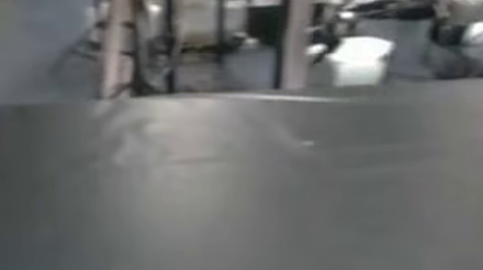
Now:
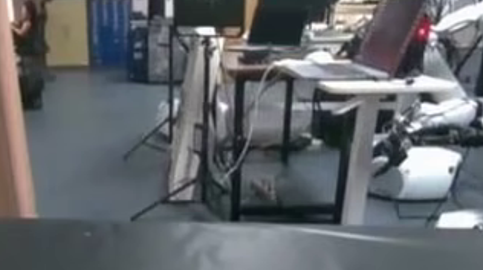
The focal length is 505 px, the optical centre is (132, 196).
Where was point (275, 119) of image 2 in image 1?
[208, 19]
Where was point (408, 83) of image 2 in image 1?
out of view
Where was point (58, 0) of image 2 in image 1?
out of view
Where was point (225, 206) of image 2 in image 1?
hidden
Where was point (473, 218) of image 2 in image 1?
hidden
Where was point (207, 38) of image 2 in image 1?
out of view
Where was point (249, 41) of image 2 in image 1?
out of view
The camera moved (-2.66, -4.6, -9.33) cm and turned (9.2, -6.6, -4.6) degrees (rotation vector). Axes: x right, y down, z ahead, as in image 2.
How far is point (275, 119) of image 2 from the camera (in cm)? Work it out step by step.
Same point in image 1: (208, 19)
Lens distortion: small
Corrected for the turn = (208, 19) rotated by (-9.2, 6.6, 4.6) degrees = (275, 111)
Shift in y = 111 − 119 = -8 px, too small to triangulate
Depth by eye ≈ 383.2 cm
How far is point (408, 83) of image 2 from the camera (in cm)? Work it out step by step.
Same point in image 1: out of view, so can't triangulate
Depth by eye ≈ 137.0 cm
